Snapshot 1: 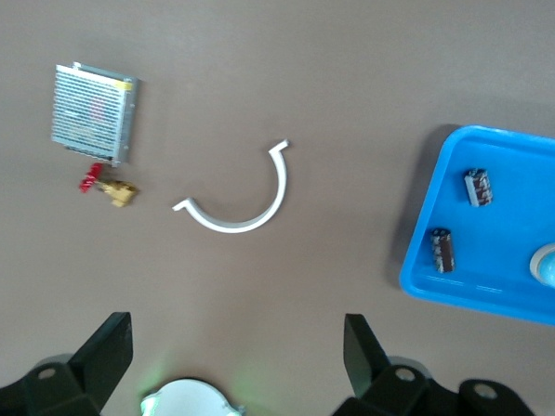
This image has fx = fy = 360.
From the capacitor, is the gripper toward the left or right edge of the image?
Left.
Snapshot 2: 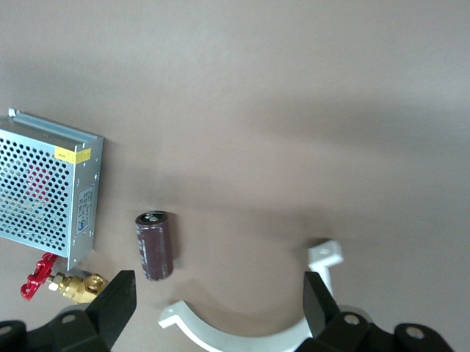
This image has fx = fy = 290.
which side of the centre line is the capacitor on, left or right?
Left.
